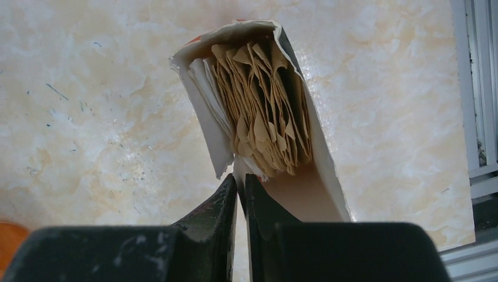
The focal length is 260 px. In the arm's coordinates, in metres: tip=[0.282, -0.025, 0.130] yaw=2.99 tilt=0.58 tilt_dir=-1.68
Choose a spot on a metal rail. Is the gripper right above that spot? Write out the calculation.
Metal rail: pixel (478, 88)
Spot straight below the gripper: (247, 130)
Offset right in the picture ≈ 0.250 m
Offset up in the picture ≈ 0.044 m
Picture right, in the arm's axes = (cos(yaw), sin(yaw)) = (cos(2.99), sin(2.99)) = (-0.989, 0.151)
Picture up, in the arm's axes = (-sin(yaw), cos(yaw)) = (-0.151, -0.989)
Move = offset right × picture right + offset up × picture up = 0.250 × (-0.989, 0.151) + 0.044 × (-0.151, -0.989) = (-0.254, -0.006) m
Goal = tip + move = (0.282, -0.025) + (-0.254, -0.006) = (0.028, -0.031) m
Length of the move = √((-0.254)² + (-0.006)²) = 0.254 m
Lined up (within 0.02 m)? 0.254 ≥ 0.02, so no
